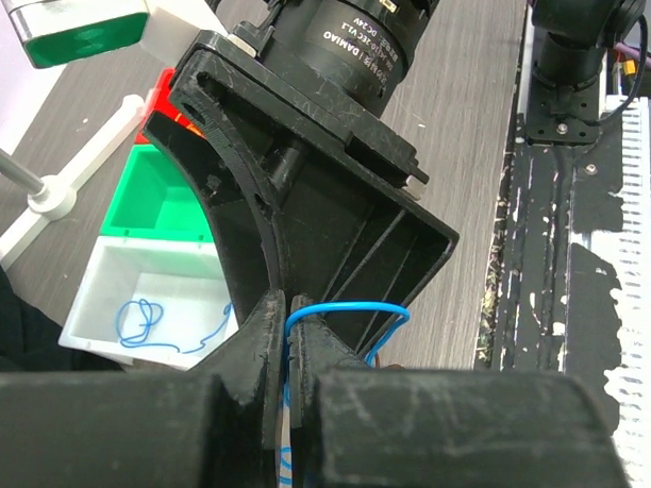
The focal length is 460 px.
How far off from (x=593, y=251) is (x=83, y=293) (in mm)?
505

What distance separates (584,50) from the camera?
48.2 cm

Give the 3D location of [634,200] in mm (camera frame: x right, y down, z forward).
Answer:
(304, -43, 473)

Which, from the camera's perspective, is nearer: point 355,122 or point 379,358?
point 355,122

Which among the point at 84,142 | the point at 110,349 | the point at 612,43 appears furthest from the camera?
the point at 84,142

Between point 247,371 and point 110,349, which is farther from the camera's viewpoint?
point 110,349

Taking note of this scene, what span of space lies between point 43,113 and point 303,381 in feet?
2.649

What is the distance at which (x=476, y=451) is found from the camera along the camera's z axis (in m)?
0.032

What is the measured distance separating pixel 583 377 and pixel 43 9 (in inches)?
17.95

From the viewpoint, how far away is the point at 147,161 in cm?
53.4

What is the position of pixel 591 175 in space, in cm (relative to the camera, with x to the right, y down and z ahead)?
(27.3, -7.0, 49.1)

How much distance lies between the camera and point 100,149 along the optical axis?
61.8 centimetres

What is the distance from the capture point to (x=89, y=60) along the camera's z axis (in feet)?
2.427

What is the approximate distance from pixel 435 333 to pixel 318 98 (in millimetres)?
349

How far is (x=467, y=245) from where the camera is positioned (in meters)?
0.486

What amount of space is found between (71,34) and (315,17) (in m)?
0.081

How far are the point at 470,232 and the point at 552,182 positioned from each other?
0.101m

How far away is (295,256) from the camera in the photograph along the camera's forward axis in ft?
0.481

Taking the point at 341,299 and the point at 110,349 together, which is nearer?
the point at 341,299

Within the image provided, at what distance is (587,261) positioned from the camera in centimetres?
45.3

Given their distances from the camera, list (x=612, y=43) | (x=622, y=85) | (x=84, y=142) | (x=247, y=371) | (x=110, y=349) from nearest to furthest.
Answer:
(x=247, y=371), (x=110, y=349), (x=612, y=43), (x=622, y=85), (x=84, y=142)

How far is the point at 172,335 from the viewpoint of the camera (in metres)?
0.496

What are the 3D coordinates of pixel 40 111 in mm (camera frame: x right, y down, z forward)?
(-461, -216, 708)
